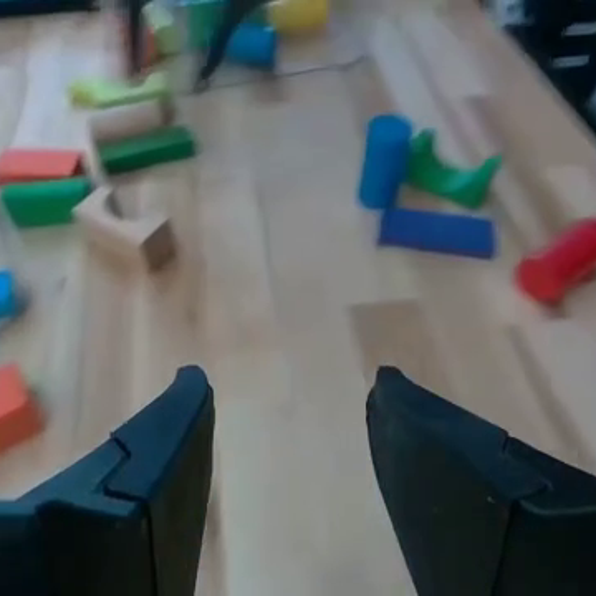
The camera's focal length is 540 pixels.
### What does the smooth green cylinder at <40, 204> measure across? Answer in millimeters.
Roughly 30 mm.

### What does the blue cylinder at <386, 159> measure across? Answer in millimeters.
Roughly 28 mm.

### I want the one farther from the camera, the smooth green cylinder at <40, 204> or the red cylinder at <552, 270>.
The smooth green cylinder is more distant.

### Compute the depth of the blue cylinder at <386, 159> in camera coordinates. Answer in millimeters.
That's 350 mm.

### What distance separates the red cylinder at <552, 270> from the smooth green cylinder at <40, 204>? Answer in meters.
Roughly 0.331 m in a straight line.

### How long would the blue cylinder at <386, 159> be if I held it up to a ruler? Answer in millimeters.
It comes to about 63 mm.

